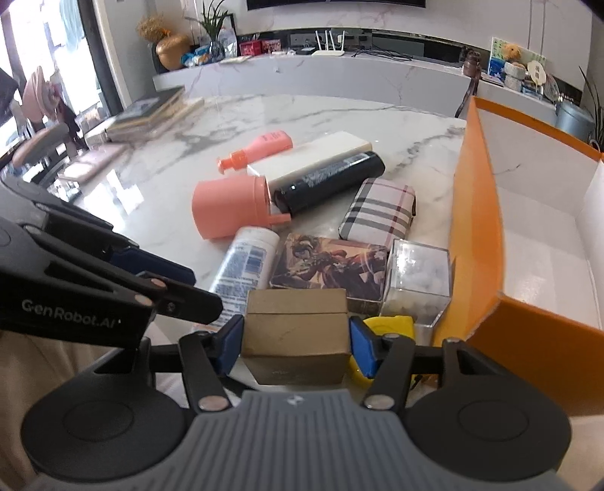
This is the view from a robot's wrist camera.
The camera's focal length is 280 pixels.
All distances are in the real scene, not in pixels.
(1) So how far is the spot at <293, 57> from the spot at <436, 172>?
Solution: 1614 mm
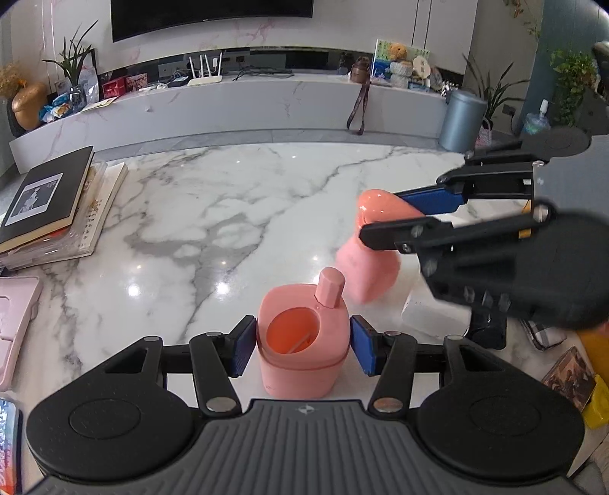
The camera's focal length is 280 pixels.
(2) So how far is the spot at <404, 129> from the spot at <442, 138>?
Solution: 249 mm
